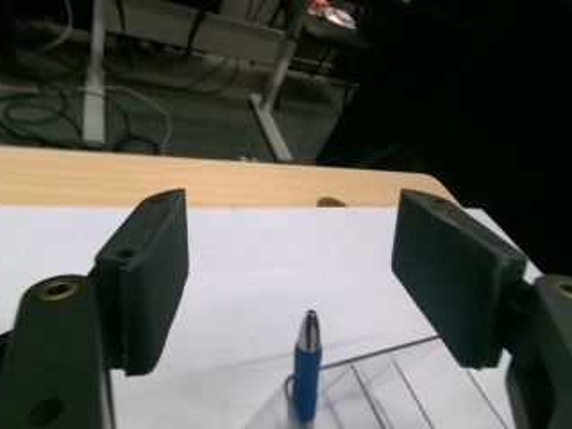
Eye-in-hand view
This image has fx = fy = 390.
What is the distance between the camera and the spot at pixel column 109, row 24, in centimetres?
About 134.0cm.

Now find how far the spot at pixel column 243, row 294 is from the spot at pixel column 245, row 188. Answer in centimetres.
About 16.0cm.

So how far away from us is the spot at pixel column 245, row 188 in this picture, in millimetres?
About 448mm.

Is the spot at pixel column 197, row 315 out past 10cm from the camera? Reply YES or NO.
YES.

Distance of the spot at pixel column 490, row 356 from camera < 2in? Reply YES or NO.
NO.

